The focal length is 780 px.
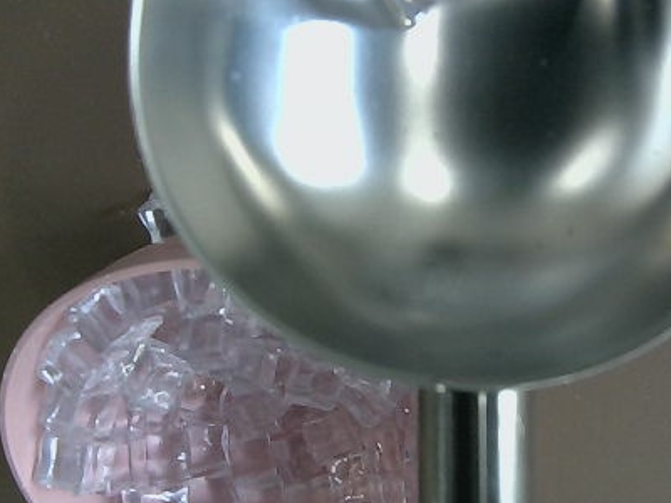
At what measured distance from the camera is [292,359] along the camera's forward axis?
317mm

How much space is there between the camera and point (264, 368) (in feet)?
1.045

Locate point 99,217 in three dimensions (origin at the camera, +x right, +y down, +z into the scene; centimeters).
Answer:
(-10.6, -1.5, 36.2)

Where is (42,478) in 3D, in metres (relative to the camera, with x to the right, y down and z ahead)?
(-0.116, 0.090, 0.312)

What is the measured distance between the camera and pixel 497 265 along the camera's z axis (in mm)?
112

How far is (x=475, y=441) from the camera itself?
0.316 ft

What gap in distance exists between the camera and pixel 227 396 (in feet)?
1.198

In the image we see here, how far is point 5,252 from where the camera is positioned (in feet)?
1.253

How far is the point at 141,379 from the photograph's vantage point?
31.2 centimetres

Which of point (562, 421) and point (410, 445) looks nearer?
point (410, 445)

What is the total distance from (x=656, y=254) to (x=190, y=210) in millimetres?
66

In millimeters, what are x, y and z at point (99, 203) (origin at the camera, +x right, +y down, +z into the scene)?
(-105, -21, 358)

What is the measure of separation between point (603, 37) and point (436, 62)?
25mm

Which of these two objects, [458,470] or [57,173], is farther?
[57,173]

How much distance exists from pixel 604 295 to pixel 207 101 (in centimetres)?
6.4

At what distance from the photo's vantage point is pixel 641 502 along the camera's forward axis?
0.384m

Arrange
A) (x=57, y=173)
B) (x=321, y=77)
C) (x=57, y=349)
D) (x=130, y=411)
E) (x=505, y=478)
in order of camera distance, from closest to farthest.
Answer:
(x=505, y=478) → (x=321, y=77) → (x=57, y=349) → (x=130, y=411) → (x=57, y=173)

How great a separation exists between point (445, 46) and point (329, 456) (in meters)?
0.277

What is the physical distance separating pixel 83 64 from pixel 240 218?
0.242 meters

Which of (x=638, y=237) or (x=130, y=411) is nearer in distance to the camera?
(x=638, y=237)

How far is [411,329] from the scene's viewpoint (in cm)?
10.7

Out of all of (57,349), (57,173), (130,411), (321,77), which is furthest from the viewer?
(57,173)

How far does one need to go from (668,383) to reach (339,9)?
0.941 ft
